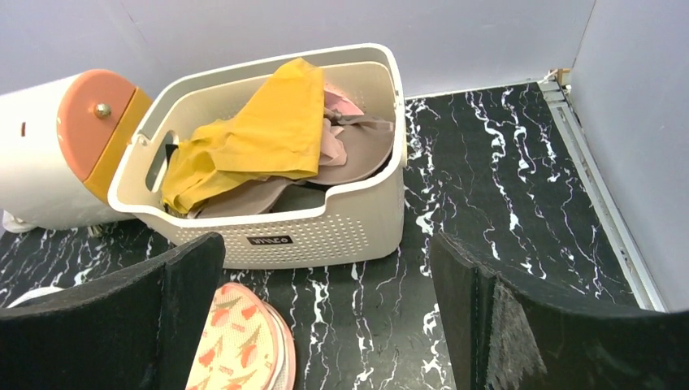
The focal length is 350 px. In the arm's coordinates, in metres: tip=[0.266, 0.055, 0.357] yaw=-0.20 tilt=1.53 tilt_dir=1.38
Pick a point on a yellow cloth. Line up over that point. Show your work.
Yellow cloth: pixel (261, 131)
Where the gripper would land: (401, 383)
Offset right in the image ≈ -0.129 m
Offset up in the image ≈ 0.264 m
Image right, in the arm's axes = (cos(yaw), sin(yaw)) = (cos(-0.20), sin(-0.20)) = (0.980, -0.199)
Image up, in the arm's axes = (-sin(yaw), cos(yaw)) = (0.199, 0.980)
Move = offset right × image right + offset up × image up = -0.129 × (0.980, -0.199) + 0.264 × (0.199, 0.980) = (-0.074, 0.284) m
New position = tip + move = (0.266, 0.055) + (-0.074, 0.284) = (0.192, 0.339) m
Distance to move = √((-0.074)² + 0.284²) = 0.293 m
Lined up before the move (within 0.02 m)? 0.293 ≥ 0.02, so no
